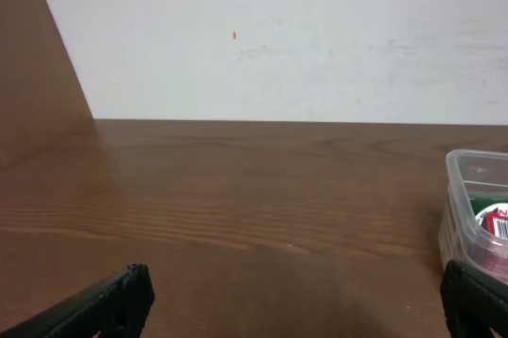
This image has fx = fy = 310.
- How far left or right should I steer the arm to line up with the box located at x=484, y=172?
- right 8 in
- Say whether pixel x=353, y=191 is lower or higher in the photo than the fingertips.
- higher
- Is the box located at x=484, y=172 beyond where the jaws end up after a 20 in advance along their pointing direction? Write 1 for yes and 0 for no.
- 0
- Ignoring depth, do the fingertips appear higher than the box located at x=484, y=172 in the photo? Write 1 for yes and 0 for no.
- 0
